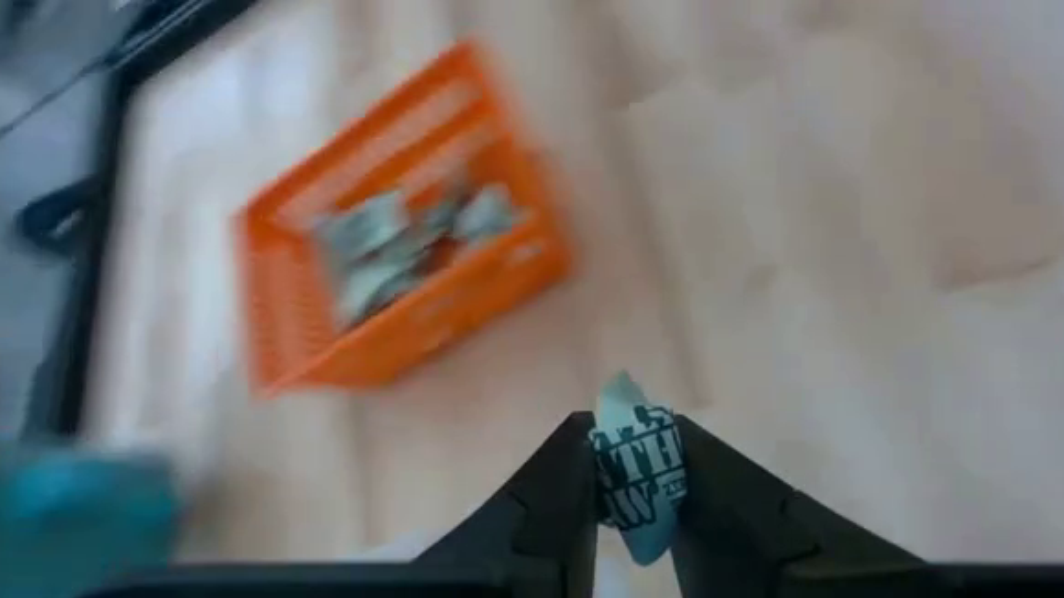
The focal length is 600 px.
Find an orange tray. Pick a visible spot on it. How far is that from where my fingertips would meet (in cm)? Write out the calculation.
Where the fingertips would meet: at (630, 440), depth ≈ 11.0 cm
Orange tray: at (443, 127), depth ≈ 29.4 cm
Ahead = object depth - fingertip depth = 29.4 - 11.0 = 18.4 cm
Right of the fingertips ≈ -7.6 cm
Down from the fingertips ≈ -12.3 cm
Distance = √(ahead² + right² + down²) = √(18.4² + (-7.6)² + (-12.3)²) = 23.4 cm
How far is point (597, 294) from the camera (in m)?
0.263
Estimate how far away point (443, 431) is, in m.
0.275
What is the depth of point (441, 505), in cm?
26.4
